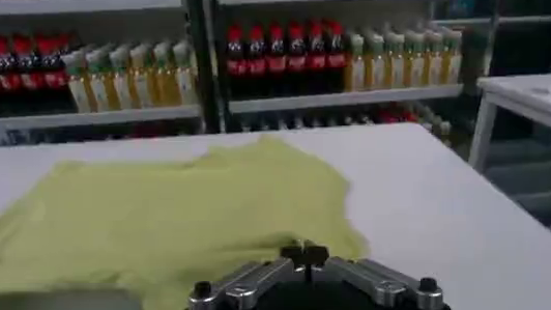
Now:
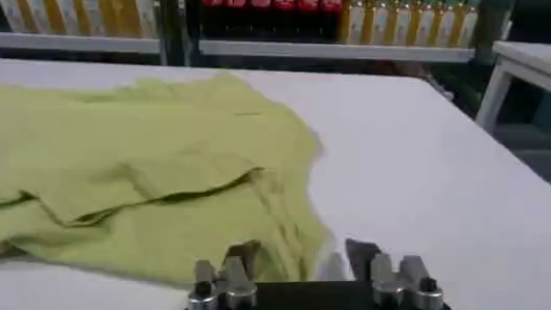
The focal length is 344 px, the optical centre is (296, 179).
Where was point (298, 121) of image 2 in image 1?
[330, 170]
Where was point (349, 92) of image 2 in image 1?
[362, 141]
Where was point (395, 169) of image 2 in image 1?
[402, 198]
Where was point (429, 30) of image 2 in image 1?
[421, 73]
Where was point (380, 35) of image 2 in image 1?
[380, 82]
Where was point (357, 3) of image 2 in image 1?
[358, 58]
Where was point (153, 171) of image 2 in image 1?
[246, 214]
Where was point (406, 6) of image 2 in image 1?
[399, 56]
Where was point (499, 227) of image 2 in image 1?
[473, 229]
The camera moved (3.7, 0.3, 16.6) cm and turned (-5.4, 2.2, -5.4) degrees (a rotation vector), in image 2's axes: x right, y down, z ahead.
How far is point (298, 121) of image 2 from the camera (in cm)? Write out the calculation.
Same point in image 1: (330, 170)
Lens distortion: small
Without the rotation = (330, 170) rotated by (5.4, -2.2, 5.4) degrees = (319, 140)
Disparity in x = 319 - 298 = 21 px
Pixels from centre = 319 - 296 = 23 px
Depth = (focal length * move right - pixels from centre * move ahead) / disparity = (344 * 3.7 - 23 * 16.6) / 21 = (1272.8 - 381.8) / 21 = 891 / 21 = 42.4 cm
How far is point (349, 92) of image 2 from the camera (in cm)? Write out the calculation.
Same point in image 1: (362, 141)
Lens distortion: small
Without the rotation = (362, 141) rotated by (5.4, -2.2, 5.4) degrees = (354, 114)
Disparity in y = 114 - 92 = 22 px
Pixels from centre = 114 - 179 = -65 px
Depth = (focal length * move down - pixels from centre * move ahead) / disparity = (344 * 0.3 - (-65) * 16.6) / 22 = (103.2 - (-1079)) / 22 = 1182.2 / 22 = 53.7 cm
